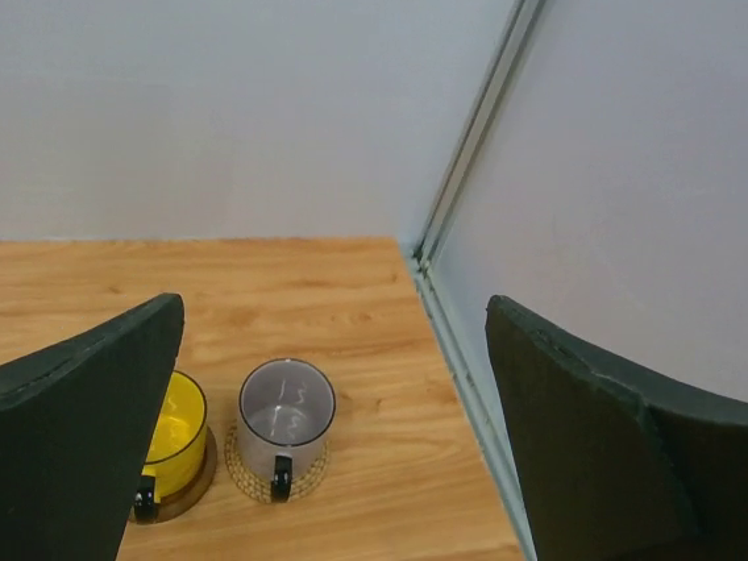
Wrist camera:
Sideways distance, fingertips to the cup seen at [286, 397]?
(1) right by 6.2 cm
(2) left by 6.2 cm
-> 2
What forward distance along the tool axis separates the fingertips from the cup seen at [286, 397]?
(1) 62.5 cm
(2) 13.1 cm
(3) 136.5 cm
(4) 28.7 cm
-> 2
